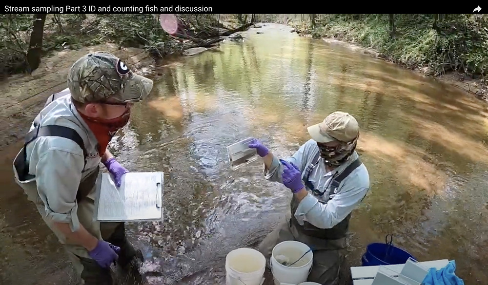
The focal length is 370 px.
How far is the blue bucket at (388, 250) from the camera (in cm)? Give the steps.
Edge pixels: (361, 263), (416, 259)
Physical span ≈ 39.2 cm
Span in pixels = sqrt((416 - 361)^2 + (263 - 259)^2) = 55 px
Distance from the camera = focal length * physical span / span in pixels = 370 * 39.2 / 55 = 263.7 cm
